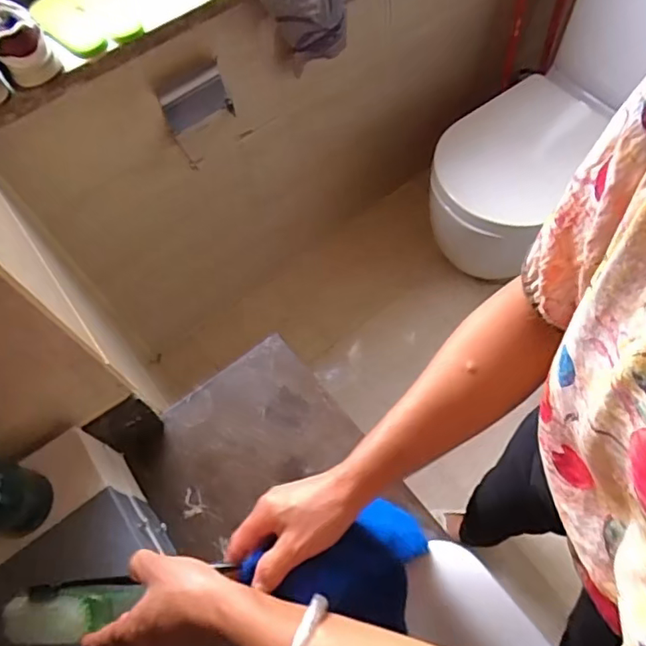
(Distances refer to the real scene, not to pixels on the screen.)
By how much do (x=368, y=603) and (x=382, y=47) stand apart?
3.615ft

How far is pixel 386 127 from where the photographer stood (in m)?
1.406

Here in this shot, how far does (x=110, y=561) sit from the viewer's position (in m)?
0.563

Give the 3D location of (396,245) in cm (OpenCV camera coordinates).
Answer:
(22.6, -23.9, 161.2)

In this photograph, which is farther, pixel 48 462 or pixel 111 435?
pixel 111 435

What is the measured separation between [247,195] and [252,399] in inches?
28.50

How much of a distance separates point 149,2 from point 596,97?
1.332 metres

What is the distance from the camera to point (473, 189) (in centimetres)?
154.0

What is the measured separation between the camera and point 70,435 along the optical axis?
59.6cm

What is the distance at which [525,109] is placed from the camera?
1.462 meters

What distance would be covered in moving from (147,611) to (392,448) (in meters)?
0.221

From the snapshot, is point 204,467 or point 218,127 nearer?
point 204,467

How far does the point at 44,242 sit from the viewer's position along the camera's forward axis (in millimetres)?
1000

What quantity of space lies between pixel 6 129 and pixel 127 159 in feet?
0.796

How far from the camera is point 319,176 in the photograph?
140.1 cm

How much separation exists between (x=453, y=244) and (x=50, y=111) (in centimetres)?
93.7

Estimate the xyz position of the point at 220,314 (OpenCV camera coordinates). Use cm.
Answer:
(-30.4, -2.8, 154.4)

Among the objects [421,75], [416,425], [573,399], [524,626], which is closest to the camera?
[573,399]

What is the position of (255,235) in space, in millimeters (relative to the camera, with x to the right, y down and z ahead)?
(-185, -243, 1433)

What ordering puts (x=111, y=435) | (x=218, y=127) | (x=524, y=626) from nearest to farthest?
(x=524, y=626) < (x=111, y=435) < (x=218, y=127)

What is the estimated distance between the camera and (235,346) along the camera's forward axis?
1.621 metres

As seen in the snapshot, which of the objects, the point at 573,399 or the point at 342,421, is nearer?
the point at 573,399

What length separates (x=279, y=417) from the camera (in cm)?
71.8
